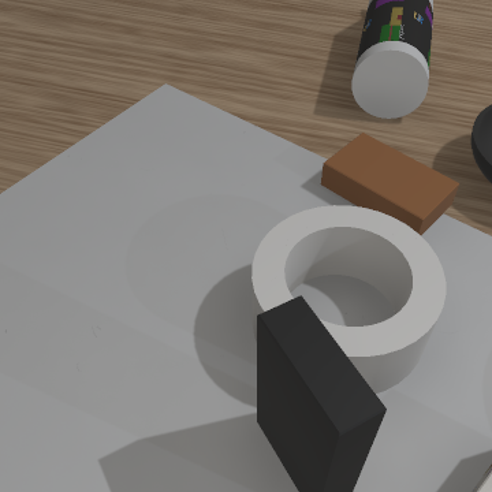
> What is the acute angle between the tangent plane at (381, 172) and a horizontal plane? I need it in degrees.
0 deg.
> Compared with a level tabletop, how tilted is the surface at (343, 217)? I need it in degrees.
0 deg.
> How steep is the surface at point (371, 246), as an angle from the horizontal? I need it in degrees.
90 deg.
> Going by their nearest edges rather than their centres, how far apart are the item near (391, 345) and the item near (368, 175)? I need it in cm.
3.6 cm.
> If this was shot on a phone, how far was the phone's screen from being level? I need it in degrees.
42 deg.
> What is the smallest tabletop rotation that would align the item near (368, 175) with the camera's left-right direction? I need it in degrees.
43 deg.
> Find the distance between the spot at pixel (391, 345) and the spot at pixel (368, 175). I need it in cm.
16.7 cm.
